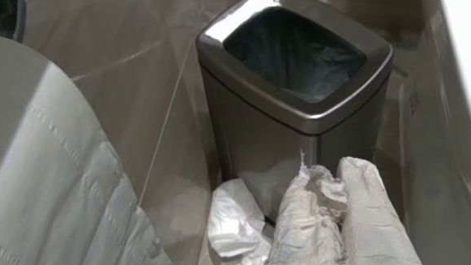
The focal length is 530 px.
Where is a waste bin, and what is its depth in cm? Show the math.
Location: (297, 65)
Edges: (215, 137), (376, 34)
Span in the image = √((376 − 215)² + (137 − 34)²) = 191 px
True span ≈ 27.4 cm
Distance = focal length × true span / span in the image = 530 × 27.4 / 191 = 76.0 cm
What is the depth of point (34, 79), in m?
0.209
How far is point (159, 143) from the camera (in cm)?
63.0
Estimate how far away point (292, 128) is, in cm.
64.5
